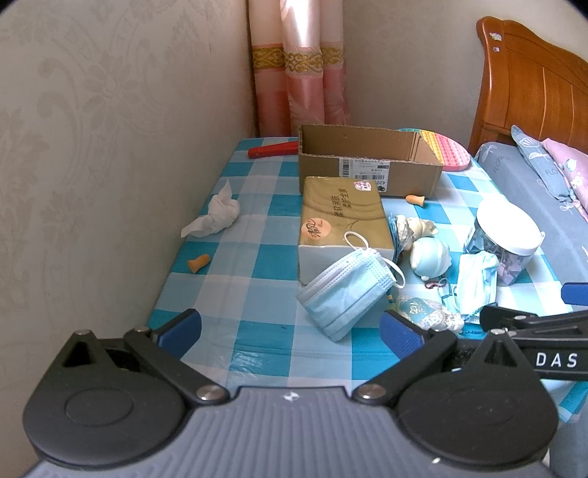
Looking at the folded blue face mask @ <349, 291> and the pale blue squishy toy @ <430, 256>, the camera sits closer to the folded blue face mask.
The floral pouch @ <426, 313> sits 24 centimeters from the camera.
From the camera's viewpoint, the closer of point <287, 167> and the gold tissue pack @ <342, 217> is the gold tissue pack @ <342, 217>.
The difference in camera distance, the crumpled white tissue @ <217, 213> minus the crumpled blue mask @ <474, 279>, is 11 centimeters.
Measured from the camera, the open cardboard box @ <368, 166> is 37 centimeters away.
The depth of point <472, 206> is 40 centimeters.
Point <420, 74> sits 96 centimeters from the camera.
